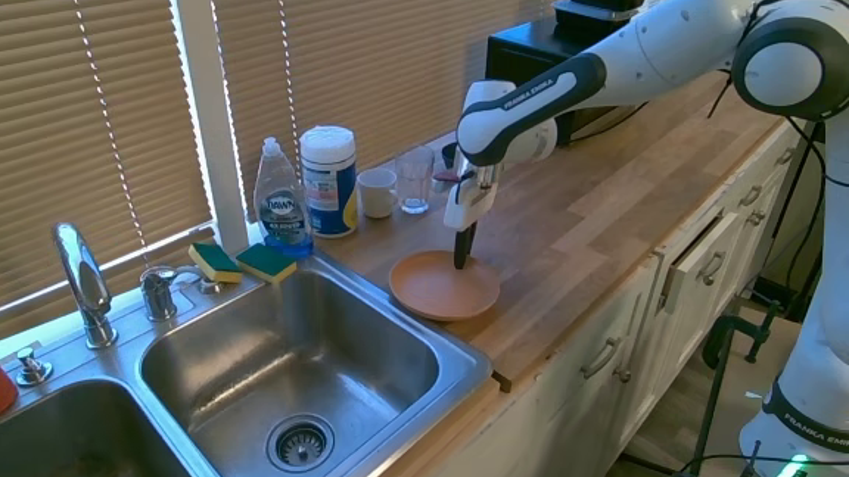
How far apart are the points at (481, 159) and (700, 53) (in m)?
0.322
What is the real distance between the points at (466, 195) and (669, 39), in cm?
39.0
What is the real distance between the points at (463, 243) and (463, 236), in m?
0.015
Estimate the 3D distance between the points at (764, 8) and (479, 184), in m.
0.488
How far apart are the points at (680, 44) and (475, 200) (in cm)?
43.0
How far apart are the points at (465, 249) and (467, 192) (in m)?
0.141
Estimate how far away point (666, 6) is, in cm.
73.6
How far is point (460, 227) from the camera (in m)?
1.005
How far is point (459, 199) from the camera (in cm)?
99.7
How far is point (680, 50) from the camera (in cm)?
72.4
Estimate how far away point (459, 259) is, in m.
1.104
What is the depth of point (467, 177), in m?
1.015
